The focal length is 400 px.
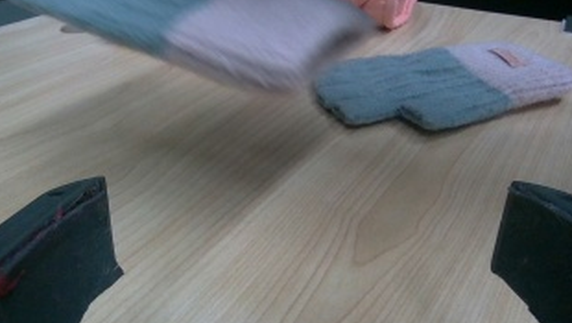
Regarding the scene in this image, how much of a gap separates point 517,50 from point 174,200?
26.2 centimetres

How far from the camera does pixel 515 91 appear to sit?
0.843 feet

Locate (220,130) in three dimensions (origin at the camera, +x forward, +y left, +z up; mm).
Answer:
(247, 41, 19)

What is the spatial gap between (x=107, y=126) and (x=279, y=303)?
17.3 centimetres

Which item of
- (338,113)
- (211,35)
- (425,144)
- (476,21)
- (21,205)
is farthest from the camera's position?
(476,21)

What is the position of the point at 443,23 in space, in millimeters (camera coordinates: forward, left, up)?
(401, -152, 133)

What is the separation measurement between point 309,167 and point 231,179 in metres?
0.04

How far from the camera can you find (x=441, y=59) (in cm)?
29.3

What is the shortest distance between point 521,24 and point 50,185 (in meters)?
0.41

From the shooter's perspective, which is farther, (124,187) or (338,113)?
(338,113)

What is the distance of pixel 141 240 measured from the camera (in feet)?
0.56

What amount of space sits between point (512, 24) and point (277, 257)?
35.4 centimetres

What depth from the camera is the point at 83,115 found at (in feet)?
0.87

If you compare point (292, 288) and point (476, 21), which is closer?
point (292, 288)

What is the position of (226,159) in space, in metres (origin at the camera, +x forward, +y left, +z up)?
(0.221, 0.033, 0.001)

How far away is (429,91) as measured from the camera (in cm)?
26.2

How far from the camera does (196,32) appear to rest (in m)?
0.15

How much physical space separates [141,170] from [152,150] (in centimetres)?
2.0

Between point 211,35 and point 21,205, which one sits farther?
point 21,205

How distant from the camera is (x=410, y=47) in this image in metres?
0.35

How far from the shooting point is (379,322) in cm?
14.0

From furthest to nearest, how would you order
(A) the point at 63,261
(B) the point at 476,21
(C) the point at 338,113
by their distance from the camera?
(B) the point at 476,21, (C) the point at 338,113, (A) the point at 63,261

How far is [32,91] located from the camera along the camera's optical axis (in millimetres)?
298
